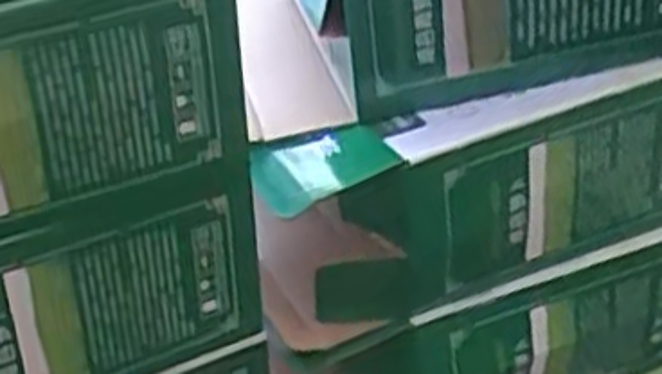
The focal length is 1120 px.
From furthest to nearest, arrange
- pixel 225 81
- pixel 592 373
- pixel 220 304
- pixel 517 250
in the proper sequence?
pixel 592 373
pixel 517 250
pixel 220 304
pixel 225 81

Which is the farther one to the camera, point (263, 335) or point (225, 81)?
point (263, 335)

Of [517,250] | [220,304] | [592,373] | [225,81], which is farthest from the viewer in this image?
[592,373]

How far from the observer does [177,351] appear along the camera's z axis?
749 millimetres

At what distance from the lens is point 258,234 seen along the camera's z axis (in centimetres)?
77.3

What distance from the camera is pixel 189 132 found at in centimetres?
66.7

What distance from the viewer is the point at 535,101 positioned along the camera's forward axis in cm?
81.9

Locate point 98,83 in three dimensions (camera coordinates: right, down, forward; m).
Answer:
(-0.132, -0.059, 0.628)

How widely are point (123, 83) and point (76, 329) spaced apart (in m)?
0.17

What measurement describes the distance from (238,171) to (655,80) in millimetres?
336

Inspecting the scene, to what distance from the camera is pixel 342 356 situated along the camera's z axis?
837 mm

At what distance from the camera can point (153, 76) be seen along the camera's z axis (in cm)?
64.3

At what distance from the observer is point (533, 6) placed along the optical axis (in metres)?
0.80

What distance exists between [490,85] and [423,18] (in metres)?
0.07

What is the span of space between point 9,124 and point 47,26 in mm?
59

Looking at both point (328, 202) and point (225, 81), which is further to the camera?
point (328, 202)

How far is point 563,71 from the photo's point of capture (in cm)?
82.9

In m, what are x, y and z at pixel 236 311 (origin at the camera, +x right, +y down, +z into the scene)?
(-0.065, 0.086, 0.768)

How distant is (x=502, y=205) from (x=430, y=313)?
96mm

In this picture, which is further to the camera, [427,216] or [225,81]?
[427,216]

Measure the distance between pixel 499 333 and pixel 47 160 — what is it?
390mm

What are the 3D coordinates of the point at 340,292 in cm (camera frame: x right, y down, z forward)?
(0.7, 7.6, 81.2)

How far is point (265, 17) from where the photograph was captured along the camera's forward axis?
1.05 metres
